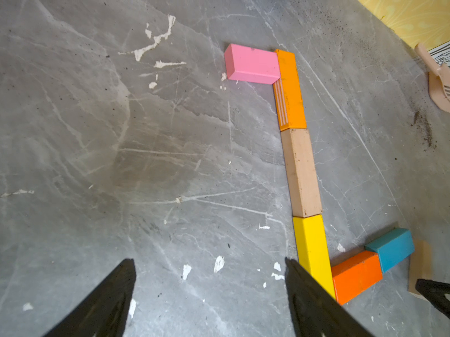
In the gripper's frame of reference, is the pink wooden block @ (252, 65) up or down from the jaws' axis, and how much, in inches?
For the arm to point straight at the pink wooden block @ (252, 65), its up/down shift in the gripper's own frame is 3.3 inches up.
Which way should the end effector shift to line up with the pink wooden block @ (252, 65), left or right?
Going by the photo, right.
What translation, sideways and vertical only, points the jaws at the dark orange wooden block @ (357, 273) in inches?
I'd say 6.7 inches right and 4.4 inches down.
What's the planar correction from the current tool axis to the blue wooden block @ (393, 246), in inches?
It's 9.7 inches right and 4.6 inches down in the gripper's frame.
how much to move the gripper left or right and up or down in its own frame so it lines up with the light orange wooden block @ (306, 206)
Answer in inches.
It's 4.1 inches right and 1.5 inches down.
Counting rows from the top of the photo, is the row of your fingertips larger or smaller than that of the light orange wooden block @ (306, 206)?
The row number is larger for the fingertips.
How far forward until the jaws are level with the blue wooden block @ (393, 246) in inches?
Roughly 4.4 inches.
